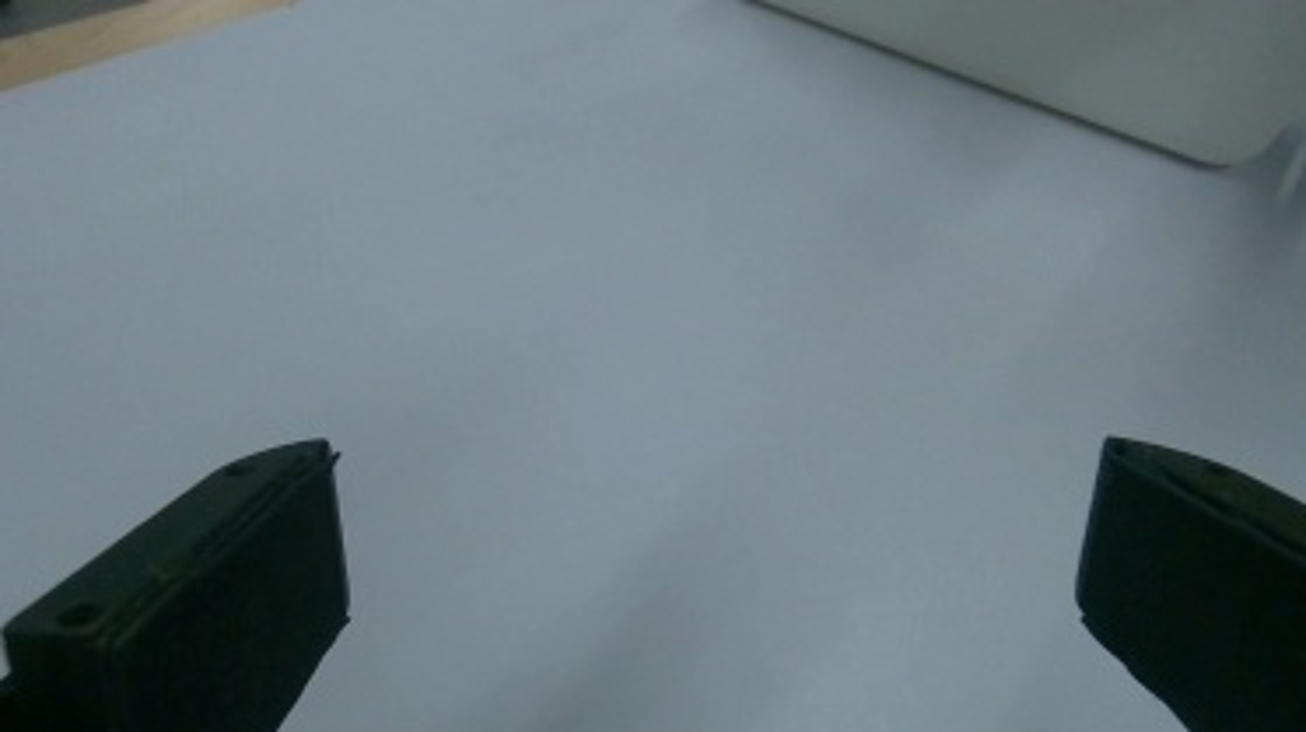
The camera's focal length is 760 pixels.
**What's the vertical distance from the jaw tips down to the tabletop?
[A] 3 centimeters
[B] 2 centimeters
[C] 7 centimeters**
[C]

